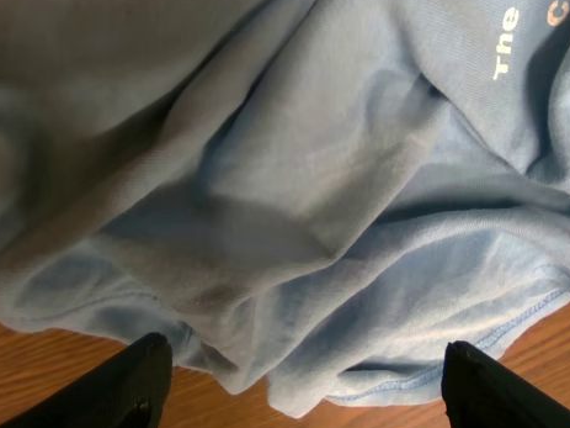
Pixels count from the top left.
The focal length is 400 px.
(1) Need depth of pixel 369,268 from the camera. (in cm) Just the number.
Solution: 16.8
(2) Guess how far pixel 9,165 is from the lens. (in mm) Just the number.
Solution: 133
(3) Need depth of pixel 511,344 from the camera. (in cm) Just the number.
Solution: 21.3
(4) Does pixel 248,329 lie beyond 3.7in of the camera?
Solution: Yes.
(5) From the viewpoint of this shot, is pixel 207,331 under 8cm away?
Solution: No.
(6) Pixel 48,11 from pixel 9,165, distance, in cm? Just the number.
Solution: 5.0
